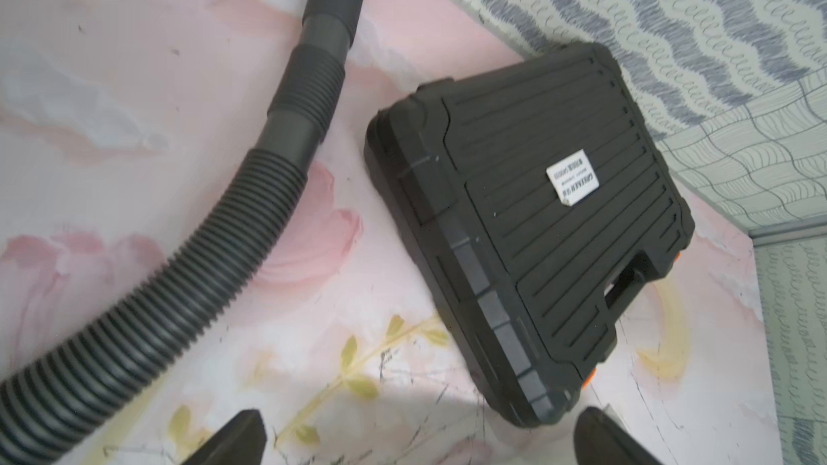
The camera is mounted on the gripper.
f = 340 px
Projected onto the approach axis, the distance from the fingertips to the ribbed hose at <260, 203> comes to 14.9 cm.
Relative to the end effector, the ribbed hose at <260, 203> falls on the left.
